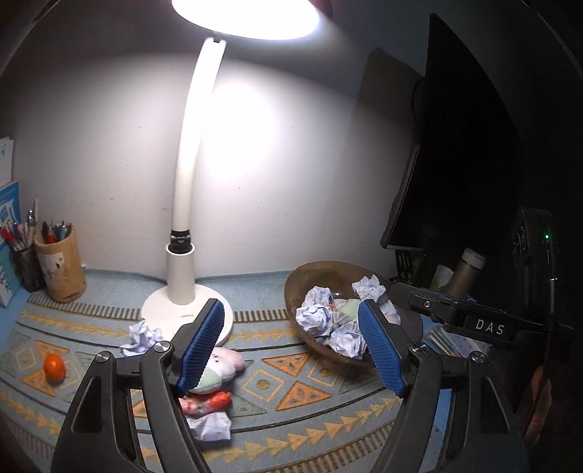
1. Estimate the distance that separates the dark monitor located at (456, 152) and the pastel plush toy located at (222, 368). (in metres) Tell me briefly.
Just about 0.544 m.
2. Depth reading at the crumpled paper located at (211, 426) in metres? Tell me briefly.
0.165 m, roughly.
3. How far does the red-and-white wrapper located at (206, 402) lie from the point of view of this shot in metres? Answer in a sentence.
Its depth is about 0.184 m.
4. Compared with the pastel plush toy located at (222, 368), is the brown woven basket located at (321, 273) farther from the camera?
Yep.
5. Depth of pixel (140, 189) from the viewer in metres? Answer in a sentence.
It's roughly 0.310 m from the lens.
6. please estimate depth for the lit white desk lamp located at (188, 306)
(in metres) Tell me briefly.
Maybe 0.344 m.
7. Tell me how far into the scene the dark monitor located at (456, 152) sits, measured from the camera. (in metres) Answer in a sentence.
The dark monitor located at (456, 152) sits about 0.334 m away.
